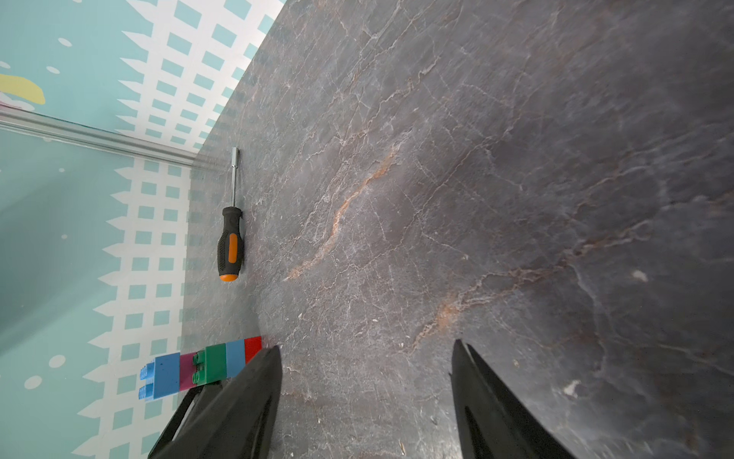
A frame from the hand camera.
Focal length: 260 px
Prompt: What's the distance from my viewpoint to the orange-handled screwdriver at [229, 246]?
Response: 0.350 m

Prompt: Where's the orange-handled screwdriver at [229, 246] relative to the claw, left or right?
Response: left

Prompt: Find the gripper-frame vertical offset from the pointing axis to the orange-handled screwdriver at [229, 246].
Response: down: 0.096 m

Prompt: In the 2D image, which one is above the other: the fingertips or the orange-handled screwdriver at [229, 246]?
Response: the orange-handled screwdriver at [229, 246]

